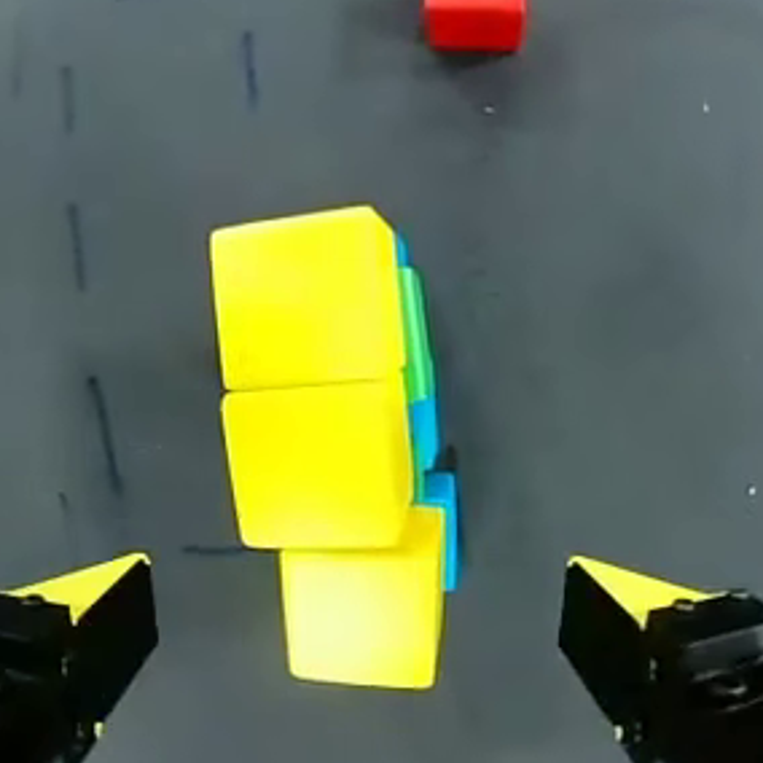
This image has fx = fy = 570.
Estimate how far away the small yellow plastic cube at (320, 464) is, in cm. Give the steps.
Real span ≈ 2.9 cm
Opposite edges: (310, 388), (331, 545)
Span in pixels = sqrt((331 - 310)^2 + (545 - 388)^2) = 158 px
Distance from the camera = focal length * real span / span in pixels = 570 * 2.9 / 158 = 10.5 cm
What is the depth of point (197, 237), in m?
0.20
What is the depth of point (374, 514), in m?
0.10
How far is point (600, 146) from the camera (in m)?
0.17
